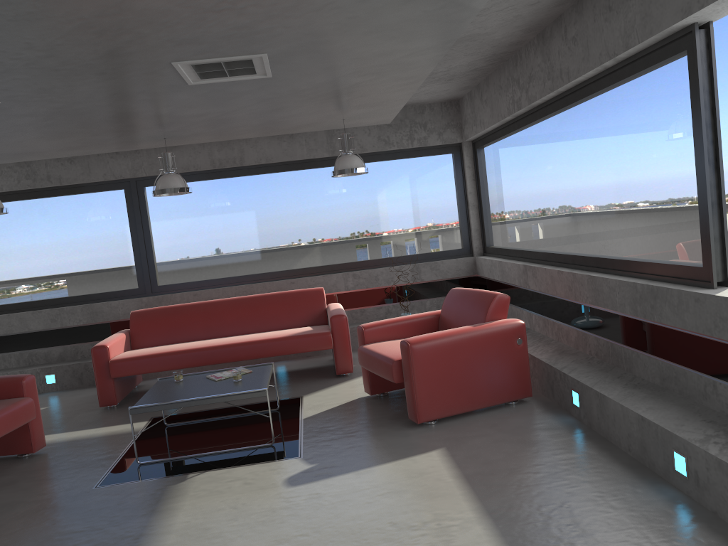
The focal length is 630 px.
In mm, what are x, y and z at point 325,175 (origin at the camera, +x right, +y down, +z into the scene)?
(-502, -1265, 8160)

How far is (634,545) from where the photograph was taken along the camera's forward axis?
9.28ft

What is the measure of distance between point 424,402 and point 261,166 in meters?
4.41

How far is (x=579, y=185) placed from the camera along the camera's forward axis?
211 inches

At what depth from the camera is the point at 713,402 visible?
356 cm

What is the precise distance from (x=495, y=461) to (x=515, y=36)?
3.51 meters

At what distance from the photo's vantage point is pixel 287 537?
3275 mm

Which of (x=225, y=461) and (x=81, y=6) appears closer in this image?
(x=81, y=6)

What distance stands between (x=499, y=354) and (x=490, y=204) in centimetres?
341

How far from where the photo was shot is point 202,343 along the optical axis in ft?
21.7

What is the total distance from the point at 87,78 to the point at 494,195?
16.7 ft

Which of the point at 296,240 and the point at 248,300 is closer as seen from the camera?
the point at 248,300

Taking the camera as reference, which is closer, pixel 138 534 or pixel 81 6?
pixel 81 6

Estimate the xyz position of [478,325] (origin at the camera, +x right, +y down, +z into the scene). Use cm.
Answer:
(90, 41, 493)

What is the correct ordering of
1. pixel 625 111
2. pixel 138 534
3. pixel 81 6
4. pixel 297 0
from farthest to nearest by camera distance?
pixel 625 111 > pixel 138 534 > pixel 297 0 > pixel 81 6

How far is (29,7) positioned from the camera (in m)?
2.67

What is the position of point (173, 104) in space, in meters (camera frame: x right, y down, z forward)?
(-1.46, -1.29, 4.84)

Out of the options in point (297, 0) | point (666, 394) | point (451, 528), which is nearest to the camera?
point (297, 0)

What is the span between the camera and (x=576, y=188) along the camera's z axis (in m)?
5.42

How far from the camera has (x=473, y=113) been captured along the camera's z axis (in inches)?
296

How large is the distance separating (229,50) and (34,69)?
1.09 m

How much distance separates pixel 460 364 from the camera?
4786 millimetres

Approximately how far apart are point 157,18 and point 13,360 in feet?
20.7
